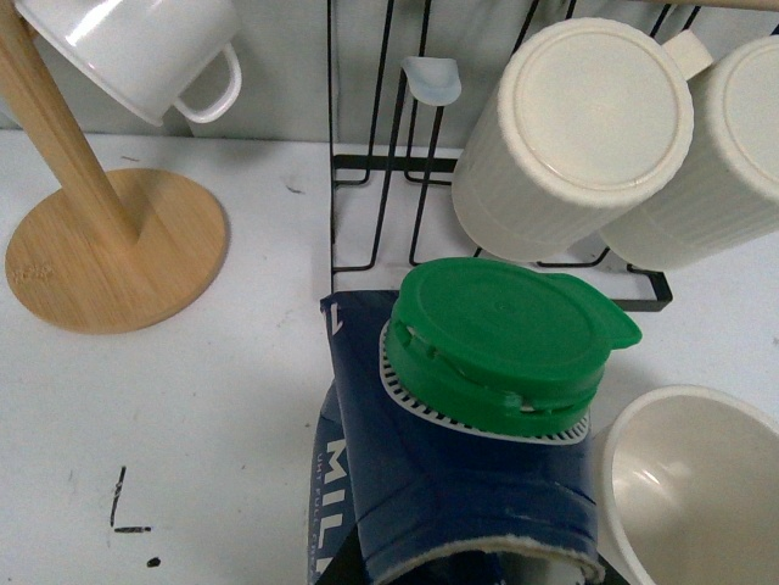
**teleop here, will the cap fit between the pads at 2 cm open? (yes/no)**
no

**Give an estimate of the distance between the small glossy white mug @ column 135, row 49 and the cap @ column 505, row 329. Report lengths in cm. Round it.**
approx. 21 cm

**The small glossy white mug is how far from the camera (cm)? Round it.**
approx. 20 cm

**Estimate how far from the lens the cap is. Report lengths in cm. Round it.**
approx. 7 cm

